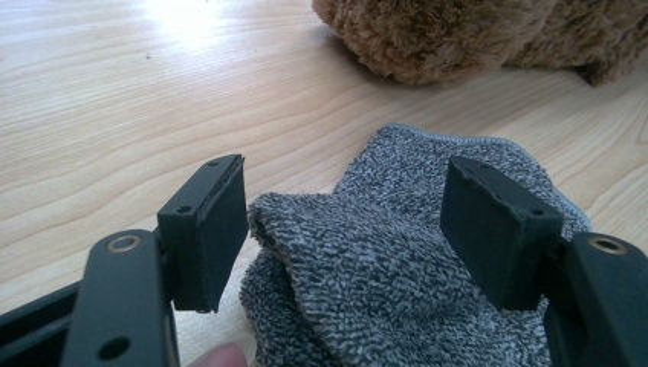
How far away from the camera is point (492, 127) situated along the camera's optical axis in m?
0.216

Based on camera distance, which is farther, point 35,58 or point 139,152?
point 35,58

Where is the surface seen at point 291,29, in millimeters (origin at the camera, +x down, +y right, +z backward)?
(-115, -25, -247)

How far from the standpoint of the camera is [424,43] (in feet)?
0.653

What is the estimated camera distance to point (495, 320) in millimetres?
112

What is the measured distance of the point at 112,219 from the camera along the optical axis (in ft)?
0.481

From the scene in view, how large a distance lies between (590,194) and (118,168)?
0.261 meters

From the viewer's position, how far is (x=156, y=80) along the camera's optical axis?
0.199m

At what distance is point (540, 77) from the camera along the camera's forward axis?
258 mm

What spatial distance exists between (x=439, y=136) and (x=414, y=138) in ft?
0.046

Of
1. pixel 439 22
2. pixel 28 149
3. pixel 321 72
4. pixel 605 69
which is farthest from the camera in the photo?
pixel 605 69

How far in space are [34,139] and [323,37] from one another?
7.39 inches

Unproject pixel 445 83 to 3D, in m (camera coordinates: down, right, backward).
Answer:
(-0.072, 0.086, -0.236)

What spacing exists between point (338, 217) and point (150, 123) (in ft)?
0.438

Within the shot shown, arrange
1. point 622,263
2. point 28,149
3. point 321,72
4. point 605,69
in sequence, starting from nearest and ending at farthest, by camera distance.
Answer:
1. point 622,263
2. point 28,149
3. point 321,72
4. point 605,69

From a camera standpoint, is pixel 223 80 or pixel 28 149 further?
pixel 223 80

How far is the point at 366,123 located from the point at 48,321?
172 mm

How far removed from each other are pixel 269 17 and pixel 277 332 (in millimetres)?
228

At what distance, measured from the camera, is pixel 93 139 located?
169mm

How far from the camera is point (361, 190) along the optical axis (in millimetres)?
154

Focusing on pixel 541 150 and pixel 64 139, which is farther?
pixel 541 150

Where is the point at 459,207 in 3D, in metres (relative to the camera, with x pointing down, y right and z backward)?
(0.007, 0.039, -0.096)

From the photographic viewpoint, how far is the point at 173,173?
16.4 cm
